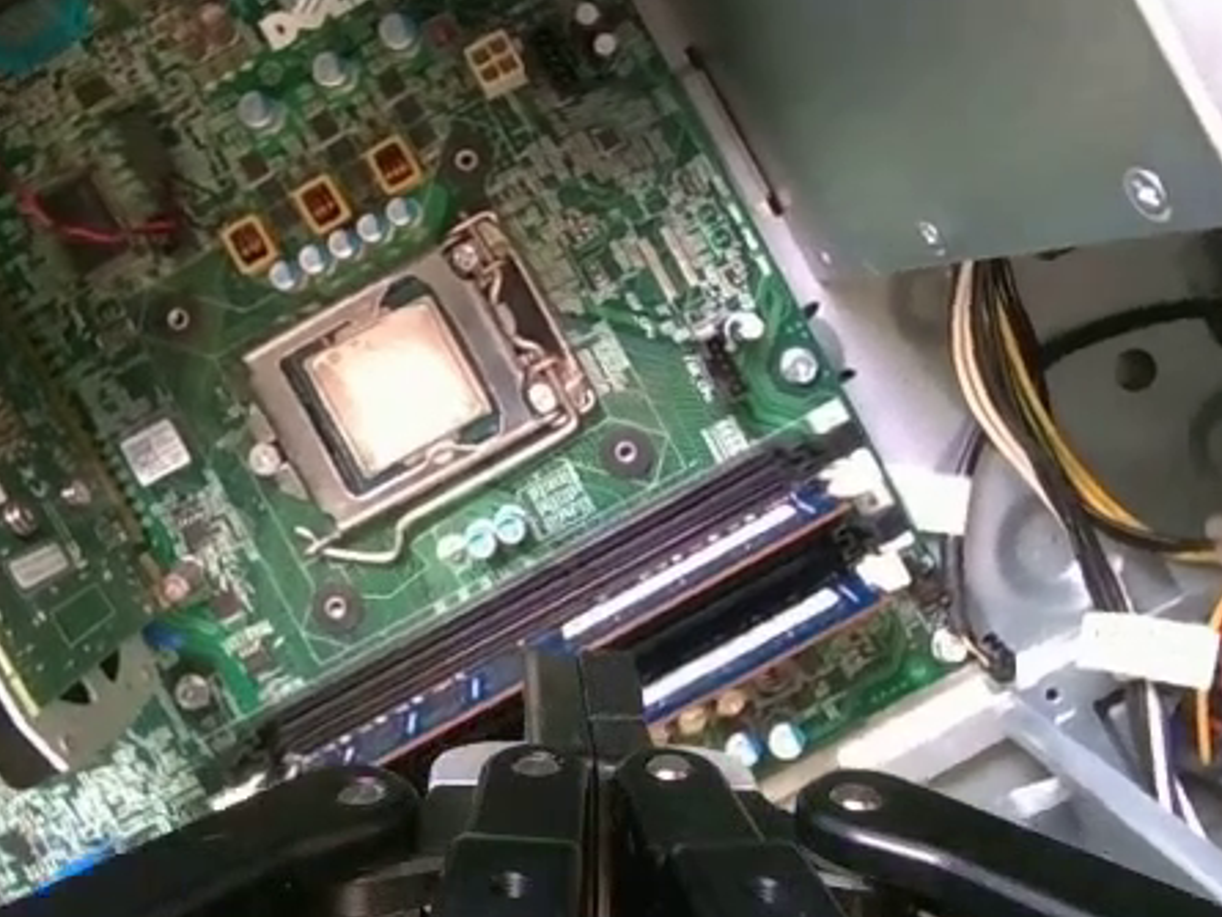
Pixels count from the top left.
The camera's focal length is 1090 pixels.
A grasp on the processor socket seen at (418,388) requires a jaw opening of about 0.068 m.
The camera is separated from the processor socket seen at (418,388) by 0.241 m.
